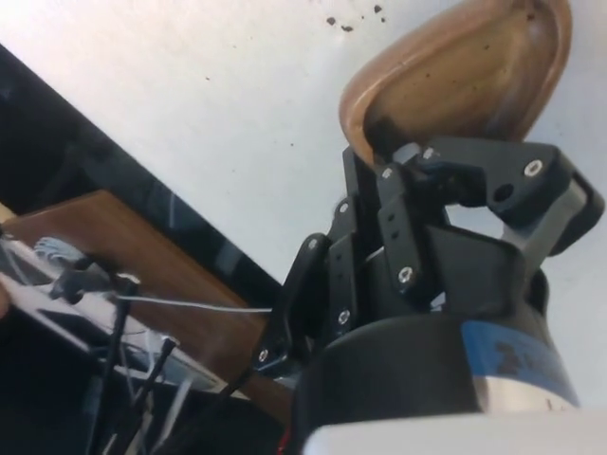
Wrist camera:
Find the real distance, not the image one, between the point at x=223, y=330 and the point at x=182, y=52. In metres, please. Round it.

About 0.60 m.

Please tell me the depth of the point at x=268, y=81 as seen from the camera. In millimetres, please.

About 373 mm.

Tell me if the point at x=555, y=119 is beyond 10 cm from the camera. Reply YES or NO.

YES.

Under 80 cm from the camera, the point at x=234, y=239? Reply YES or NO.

YES.

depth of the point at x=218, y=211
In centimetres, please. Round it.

About 55 cm.

